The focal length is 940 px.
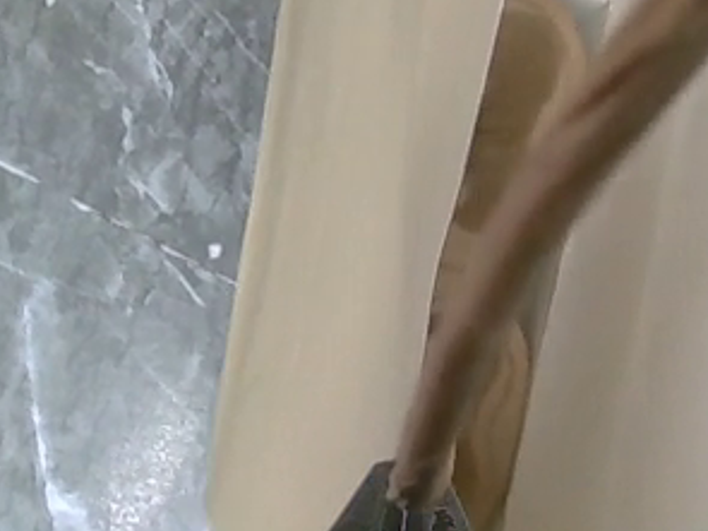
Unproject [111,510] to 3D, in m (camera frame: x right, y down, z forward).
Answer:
(-0.100, 0.102, 0.391)

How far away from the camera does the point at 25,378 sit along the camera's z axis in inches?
15.59

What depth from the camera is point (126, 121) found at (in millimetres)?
410

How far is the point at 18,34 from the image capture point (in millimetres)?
412

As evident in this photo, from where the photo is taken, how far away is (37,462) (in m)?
0.392

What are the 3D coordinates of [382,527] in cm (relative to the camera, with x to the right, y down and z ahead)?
(0.3, 3.2, 11.1)

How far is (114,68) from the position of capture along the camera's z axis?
0.412 metres

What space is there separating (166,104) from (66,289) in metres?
0.087

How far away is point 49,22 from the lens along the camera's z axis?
413mm

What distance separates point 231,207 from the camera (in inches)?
16.03

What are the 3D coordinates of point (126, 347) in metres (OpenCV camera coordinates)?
(-0.093, 0.035, 0.399)

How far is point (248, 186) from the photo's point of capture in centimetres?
40.8

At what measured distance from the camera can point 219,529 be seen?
1.263 feet
